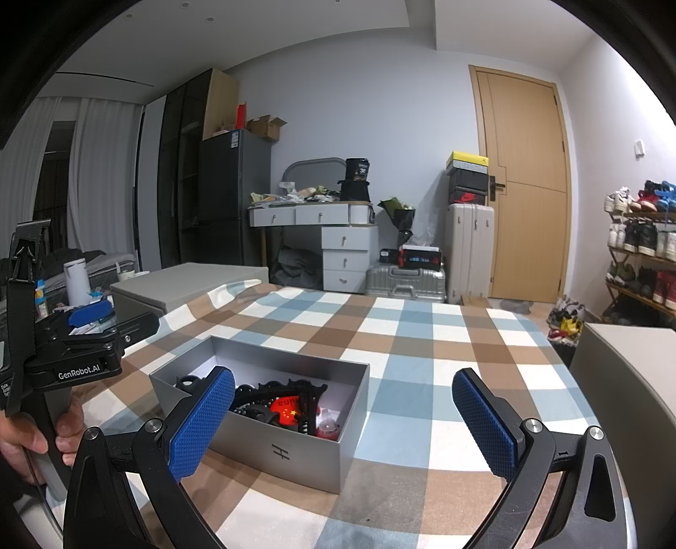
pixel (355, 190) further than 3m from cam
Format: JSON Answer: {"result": false}
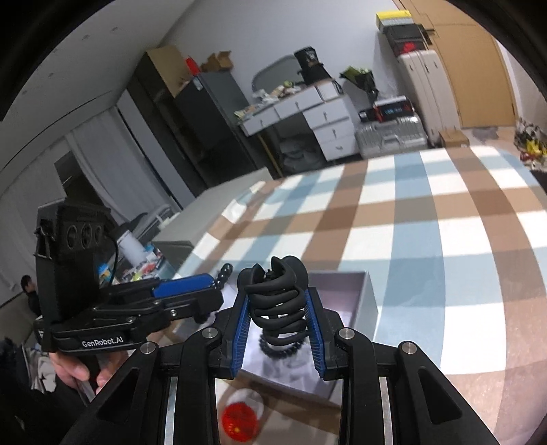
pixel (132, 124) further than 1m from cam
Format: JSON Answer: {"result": true}
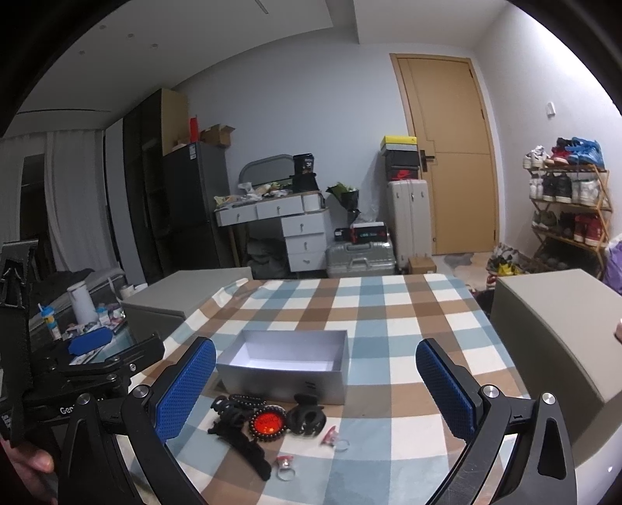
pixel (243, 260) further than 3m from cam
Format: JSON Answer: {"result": false}
